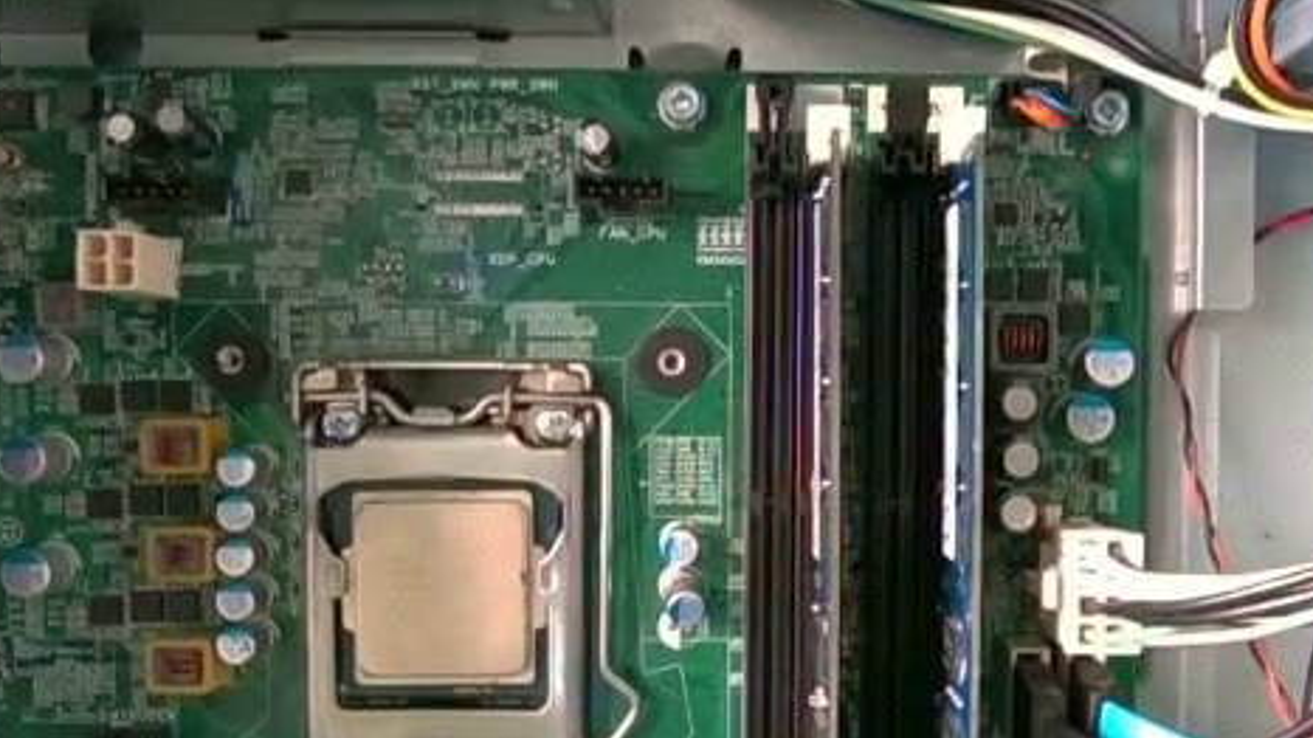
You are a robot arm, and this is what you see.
<question>I'm wondering whether the bare processor socket is less wide than 0.064 m. True or false?</question>
<answer>True</answer>
<question>Depth of the bare processor socket from the viewer?</question>
<answer>0.186 m</answer>
